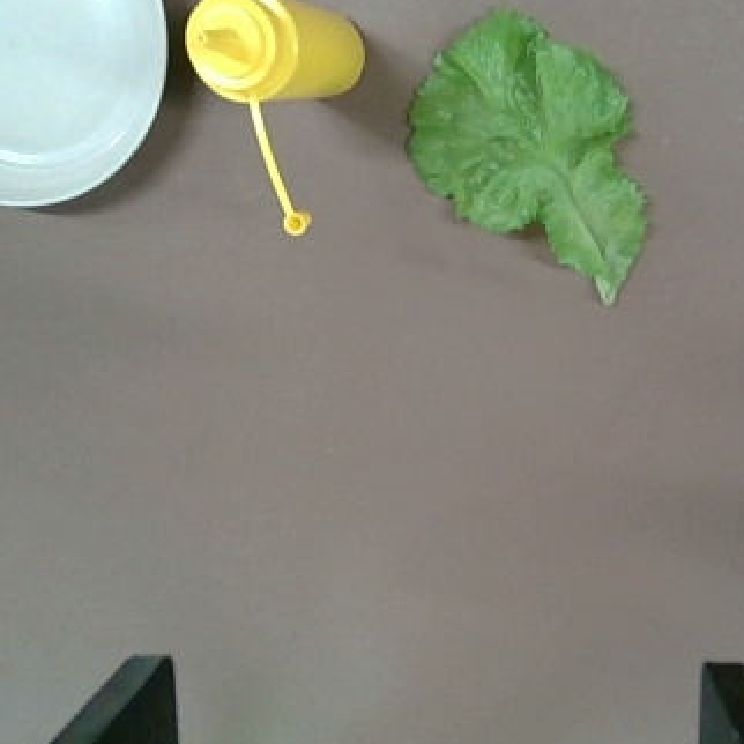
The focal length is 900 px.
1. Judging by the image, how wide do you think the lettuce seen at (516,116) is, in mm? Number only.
142
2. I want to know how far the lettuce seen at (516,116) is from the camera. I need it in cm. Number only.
49.7
